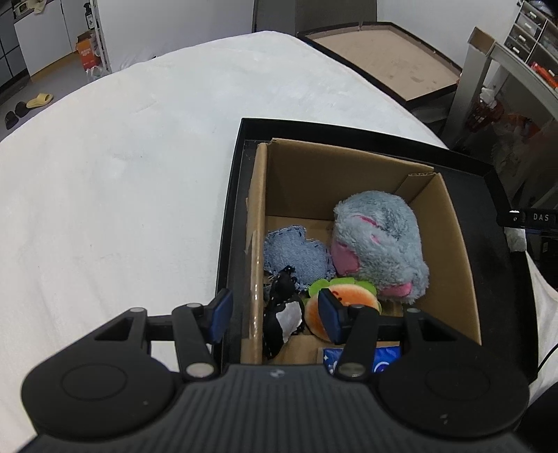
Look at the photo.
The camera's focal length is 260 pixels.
Is the spot at pixel (x=170, y=285) nearer the camera than the spot at pixel (x=242, y=122), or is it the reverse?
The spot at pixel (x=170, y=285) is nearer the lens.
Tell me the distance between the camera and the spot at pixel (x=488, y=267). Measure in metres.
It's about 0.263 meters away.
Next: the spot at pixel (x=420, y=376) or the spot at pixel (x=164, y=44), which is closer to the camera?
It's the spot at pixel (x=420, y=376).
